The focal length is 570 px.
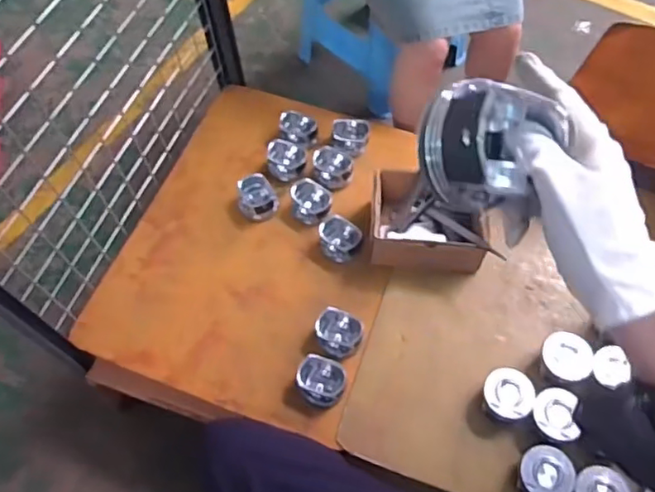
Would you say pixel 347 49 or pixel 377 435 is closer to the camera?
pixel 377 435

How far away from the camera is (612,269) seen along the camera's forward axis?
293 mm

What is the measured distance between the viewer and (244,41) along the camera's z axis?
1716 millimetres

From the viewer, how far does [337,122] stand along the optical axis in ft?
3.690

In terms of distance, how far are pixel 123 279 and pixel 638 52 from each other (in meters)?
0.959

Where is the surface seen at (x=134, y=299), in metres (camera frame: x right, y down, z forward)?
(-0.343, 0.095, 1.019)

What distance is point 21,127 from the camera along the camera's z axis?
752 millimetres

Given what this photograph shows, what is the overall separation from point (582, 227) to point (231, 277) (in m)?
0.800

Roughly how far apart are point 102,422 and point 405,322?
2.112 feet

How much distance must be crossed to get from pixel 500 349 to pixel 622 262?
0.690 metres

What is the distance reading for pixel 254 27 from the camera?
172.5 centimetres

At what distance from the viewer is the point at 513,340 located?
0.965 meters

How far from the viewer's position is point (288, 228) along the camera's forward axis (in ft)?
3.529

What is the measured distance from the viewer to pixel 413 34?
107.3 centimetres

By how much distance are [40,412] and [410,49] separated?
1018 mm

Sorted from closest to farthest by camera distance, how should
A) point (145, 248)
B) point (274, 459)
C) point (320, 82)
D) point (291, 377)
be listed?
point (274, 459) < point (291, 377) < point (145, 248) < point (320, 82)

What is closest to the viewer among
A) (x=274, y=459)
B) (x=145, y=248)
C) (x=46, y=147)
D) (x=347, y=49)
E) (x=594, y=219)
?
(x=594, y=219)

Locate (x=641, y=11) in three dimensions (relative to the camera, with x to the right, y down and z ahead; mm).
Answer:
(944, -705, 1728)

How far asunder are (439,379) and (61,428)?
2.512 ft

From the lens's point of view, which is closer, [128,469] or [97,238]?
[97,238]

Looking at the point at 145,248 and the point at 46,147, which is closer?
the point at 46,147

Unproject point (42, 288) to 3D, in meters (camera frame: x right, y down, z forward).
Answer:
(-0.440, 0.066, 0.886)

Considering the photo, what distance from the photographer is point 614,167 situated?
314mm
